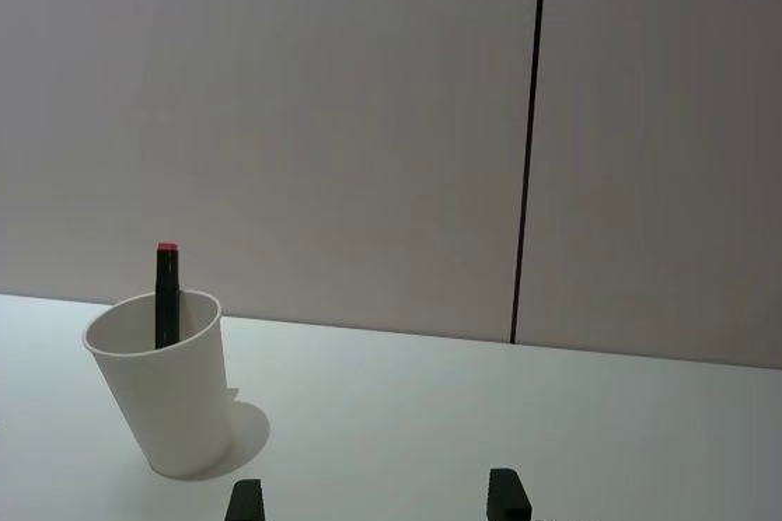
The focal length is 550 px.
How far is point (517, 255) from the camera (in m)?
0.486
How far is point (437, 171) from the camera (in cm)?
46.8
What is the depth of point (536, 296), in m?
0.501
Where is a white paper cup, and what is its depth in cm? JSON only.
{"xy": [171, 392], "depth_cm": 35.1}
